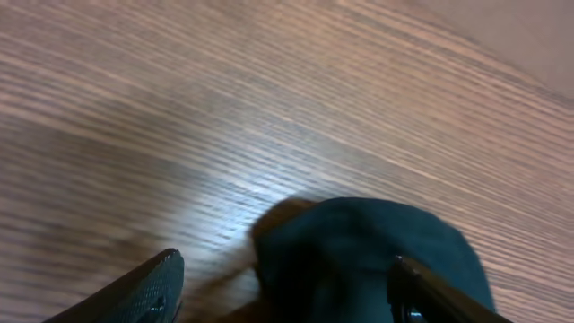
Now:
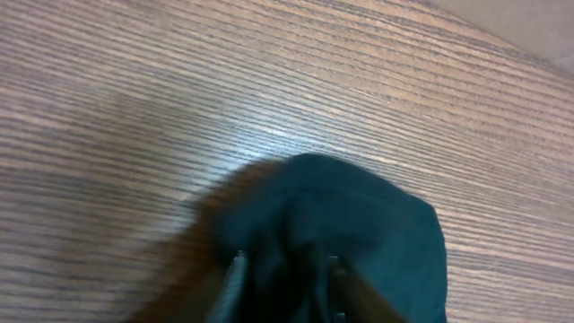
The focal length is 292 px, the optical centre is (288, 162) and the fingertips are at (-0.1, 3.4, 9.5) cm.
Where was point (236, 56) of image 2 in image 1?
[308, 67]
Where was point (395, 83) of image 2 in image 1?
[439, 107]
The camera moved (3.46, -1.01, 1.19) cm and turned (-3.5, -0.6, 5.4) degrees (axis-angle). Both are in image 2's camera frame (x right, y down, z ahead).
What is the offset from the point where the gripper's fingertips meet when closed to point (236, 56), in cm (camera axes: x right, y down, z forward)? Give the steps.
Match in image 1: (308, 67)
Lens distortion: small
With the camera's turn undone = (308, 67) rotated by (3.5, 0.6, -5.4) degrees = (301, 45)
Shift in x = 301 - 236 = 65 px
Pixels from centre = 301 - 288 = 13 px
Depth = (focal length * move right - pixels from centre * move ahead) / shift = (292 * 3.46 - 13 * 1.19) / 65 = (1010.32 - 15.47) / 65 = 994.85 / 65 = 15.3 cm
Right of the camera = (x - centre x) * depth / focal length = (236 - 288) * 15.3 / 292 = -2.7 cm
Down from the camera = (y - centre y) * depth / focal length = (56 - 162) * 15.3 / 292 = -5.6 cm
Offset = (right, down, depth) - fingertips = (-2.7, -5.6, 15.3) - (-0.1, 3.4, 9.5) = (-2.6, -9.0, 5.8) cm
Between the fingers? no
